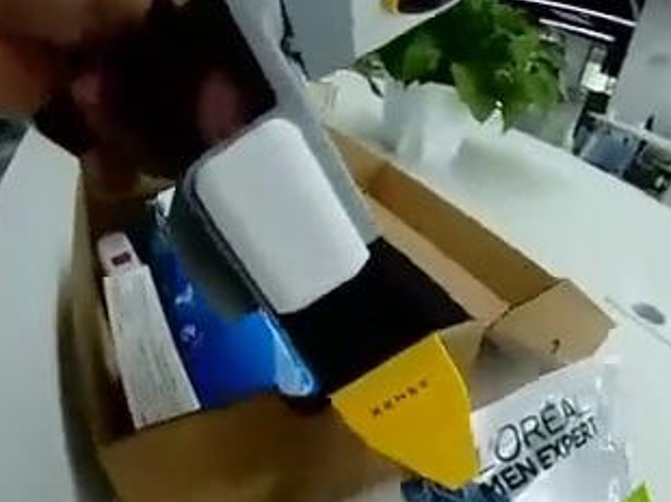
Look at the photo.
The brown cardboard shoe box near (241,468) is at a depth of 140 millimeters.
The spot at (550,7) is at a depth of 5106 millimeters.
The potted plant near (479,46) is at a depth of 591 millimeters.
